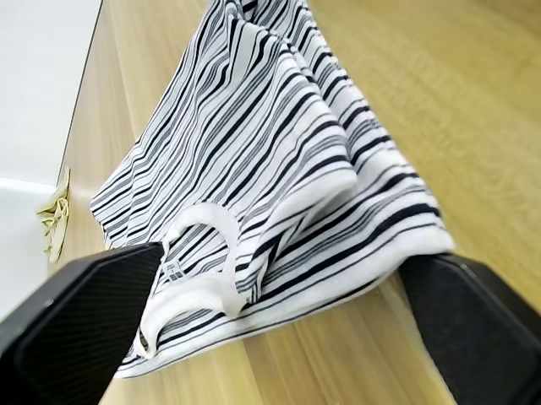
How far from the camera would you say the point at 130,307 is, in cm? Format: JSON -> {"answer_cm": 7.4}
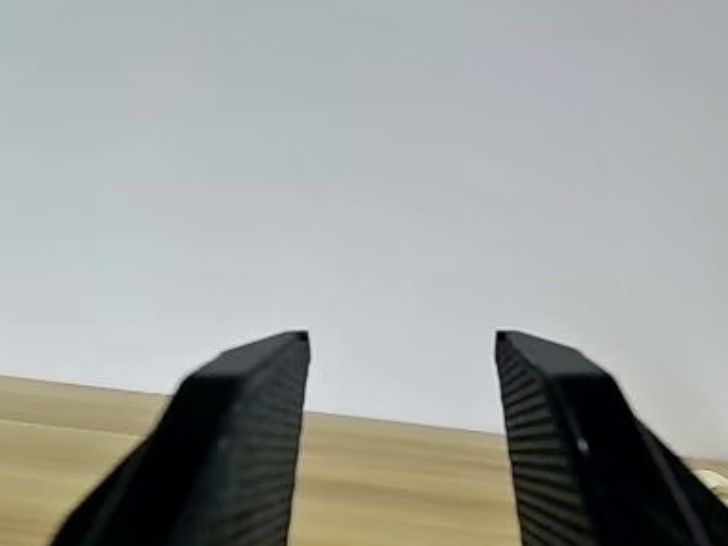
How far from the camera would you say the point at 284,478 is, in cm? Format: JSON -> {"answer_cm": 8.1}
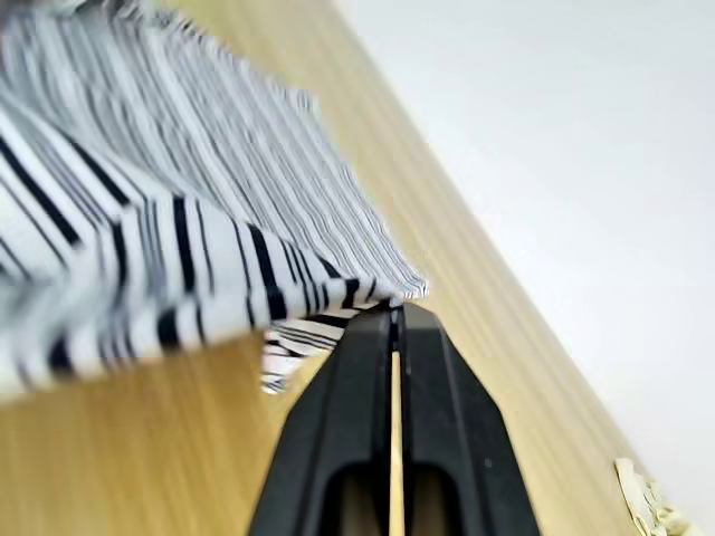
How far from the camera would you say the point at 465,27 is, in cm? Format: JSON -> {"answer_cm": 61.9}
